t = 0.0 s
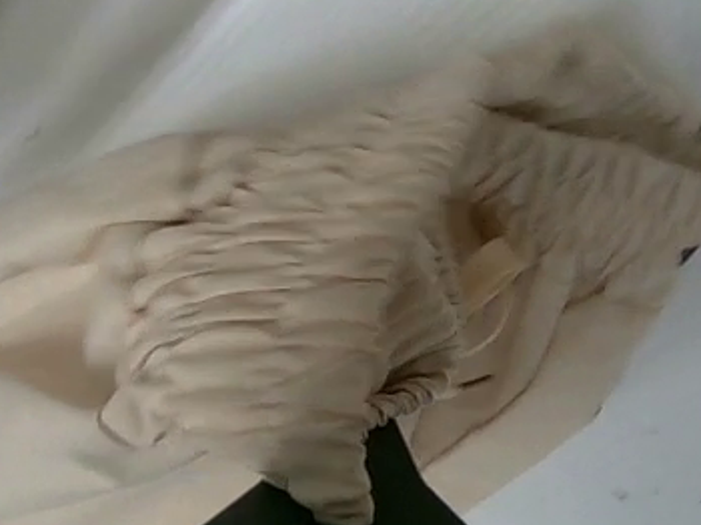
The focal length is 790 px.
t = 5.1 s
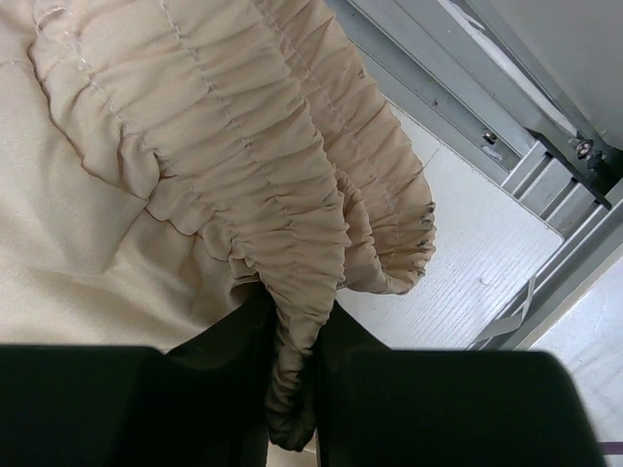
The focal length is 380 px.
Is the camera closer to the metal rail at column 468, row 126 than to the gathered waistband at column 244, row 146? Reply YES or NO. NO
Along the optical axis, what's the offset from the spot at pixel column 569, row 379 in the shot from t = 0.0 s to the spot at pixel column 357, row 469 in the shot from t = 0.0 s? -5.4 in
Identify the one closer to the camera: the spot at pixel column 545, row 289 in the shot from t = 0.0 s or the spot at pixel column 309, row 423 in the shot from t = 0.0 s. The spot at pixel column 309, row 423 in the shot from t = 0.0 s
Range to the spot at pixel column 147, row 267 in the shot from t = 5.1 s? 5.2 in
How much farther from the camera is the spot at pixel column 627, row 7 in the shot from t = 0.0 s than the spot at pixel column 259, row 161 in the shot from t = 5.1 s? 4.1 in
